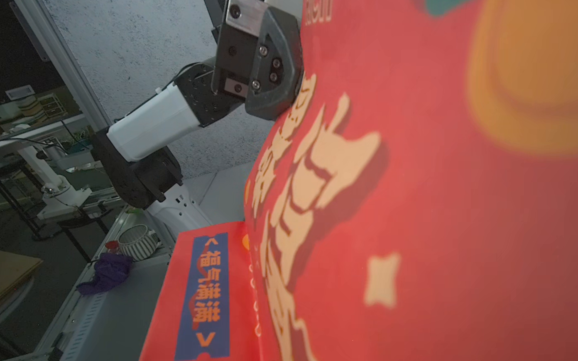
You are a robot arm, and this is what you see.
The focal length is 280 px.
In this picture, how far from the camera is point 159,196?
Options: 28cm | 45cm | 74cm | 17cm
45cm

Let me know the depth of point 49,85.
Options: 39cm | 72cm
72cm

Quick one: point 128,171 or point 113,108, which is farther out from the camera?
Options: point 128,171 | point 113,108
point 113,108

